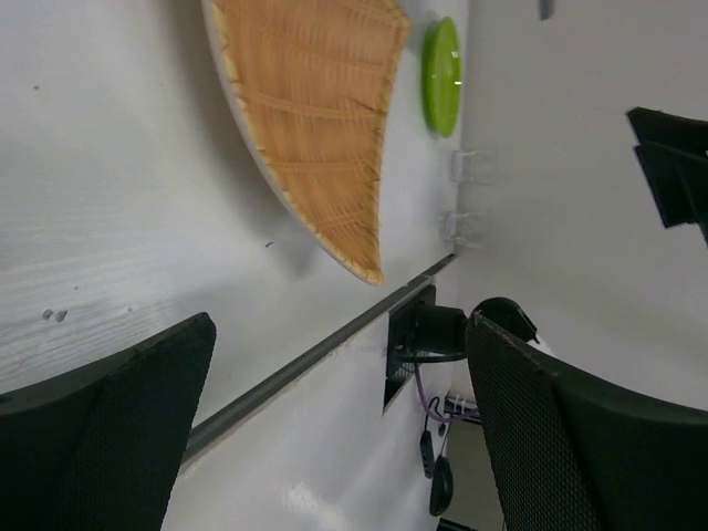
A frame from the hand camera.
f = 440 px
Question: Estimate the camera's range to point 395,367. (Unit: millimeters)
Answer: 526 millimetres.

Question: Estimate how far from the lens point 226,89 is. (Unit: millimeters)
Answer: 183 millimetres.

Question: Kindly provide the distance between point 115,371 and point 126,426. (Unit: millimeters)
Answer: 12 millimetres.

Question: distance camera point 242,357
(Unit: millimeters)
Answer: 263 millimetres.

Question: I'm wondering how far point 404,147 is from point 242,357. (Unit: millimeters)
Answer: 330 millimetres.

